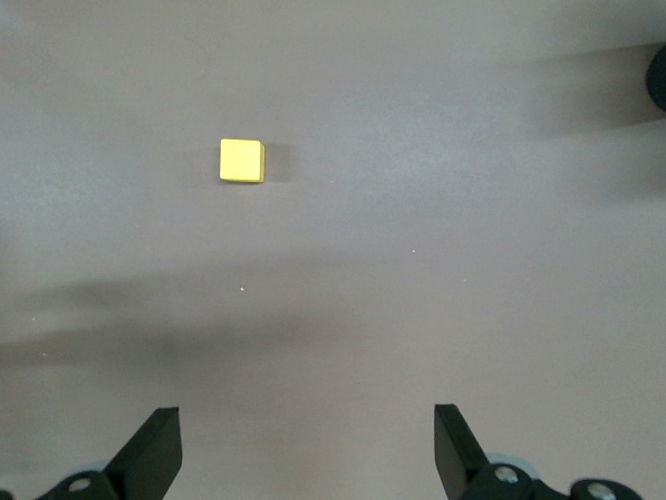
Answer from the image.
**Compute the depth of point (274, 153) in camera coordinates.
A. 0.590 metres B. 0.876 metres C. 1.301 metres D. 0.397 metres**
A

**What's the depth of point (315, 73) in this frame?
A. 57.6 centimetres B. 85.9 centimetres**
A

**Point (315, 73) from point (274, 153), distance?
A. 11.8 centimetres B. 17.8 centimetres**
A

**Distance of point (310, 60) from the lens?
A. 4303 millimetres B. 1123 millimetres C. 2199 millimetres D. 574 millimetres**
D

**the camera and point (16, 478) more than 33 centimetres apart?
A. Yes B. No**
A

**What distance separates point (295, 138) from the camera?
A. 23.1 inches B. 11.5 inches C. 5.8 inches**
A

